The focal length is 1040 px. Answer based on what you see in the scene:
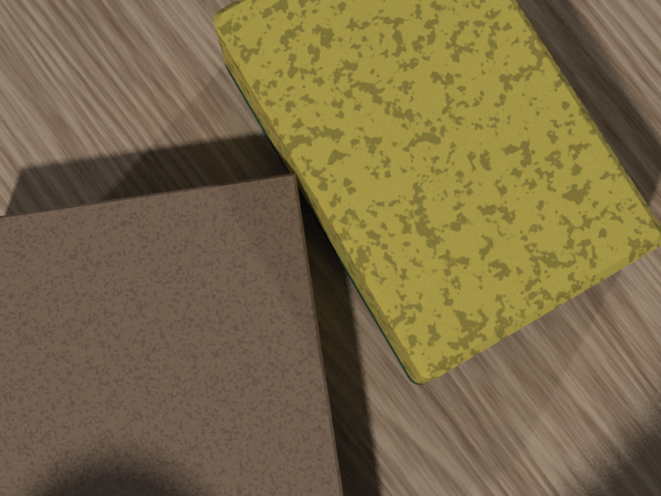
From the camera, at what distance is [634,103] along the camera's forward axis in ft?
1.001

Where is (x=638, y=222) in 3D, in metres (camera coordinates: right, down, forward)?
(0.077, -0.006, 0.262)

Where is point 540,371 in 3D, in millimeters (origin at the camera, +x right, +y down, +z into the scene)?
(59, 35, 292)

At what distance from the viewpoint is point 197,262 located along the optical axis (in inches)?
10.71

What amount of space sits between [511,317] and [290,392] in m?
0.059

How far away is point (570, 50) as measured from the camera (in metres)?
0.308

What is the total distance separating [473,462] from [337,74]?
112mm

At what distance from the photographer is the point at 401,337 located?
258mm

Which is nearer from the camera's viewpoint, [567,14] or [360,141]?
[360,141]

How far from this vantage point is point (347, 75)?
26.8 centimetres

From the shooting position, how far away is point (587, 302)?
295 millimetres

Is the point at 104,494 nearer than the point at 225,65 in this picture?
Yes

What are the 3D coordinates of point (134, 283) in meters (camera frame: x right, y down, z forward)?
(-0.051, 0.009, 0.271)

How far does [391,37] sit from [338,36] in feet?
0.045

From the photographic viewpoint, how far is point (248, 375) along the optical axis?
267 mm

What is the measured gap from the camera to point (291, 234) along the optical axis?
10.76 inches

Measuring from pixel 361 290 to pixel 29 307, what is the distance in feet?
0.287

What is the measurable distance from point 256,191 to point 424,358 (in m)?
0.063

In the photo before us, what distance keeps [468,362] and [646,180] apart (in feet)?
0.244

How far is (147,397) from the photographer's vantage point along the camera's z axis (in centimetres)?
26.6
